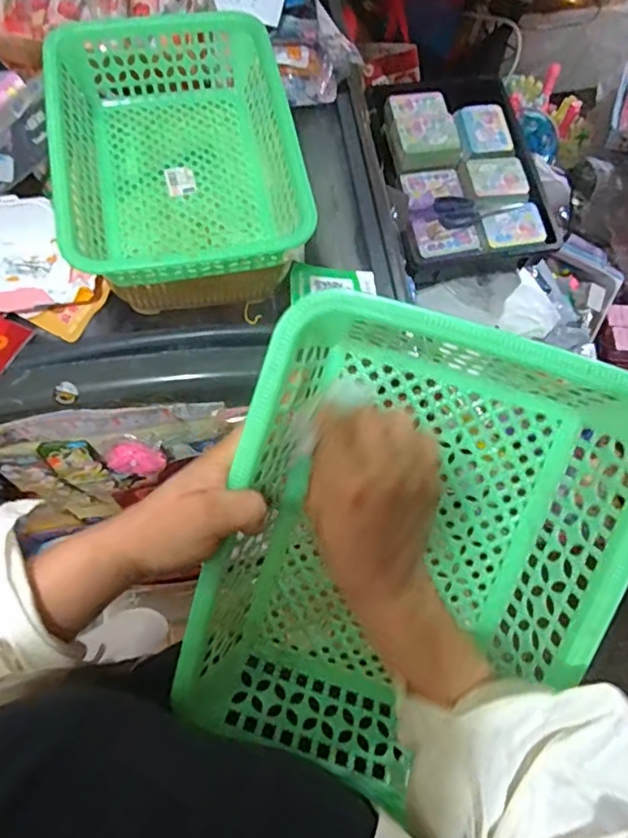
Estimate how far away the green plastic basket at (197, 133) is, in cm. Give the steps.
Edges: (185, 13), (185, 280)
Physical span ≈ 27.2 cm
Apparent span = 280 - 13 = 267 px
Focal length ≈ 550 px
Depth = focal length · physical span / apparent span = 550 · 27.2 / 267 = 56.0 cm
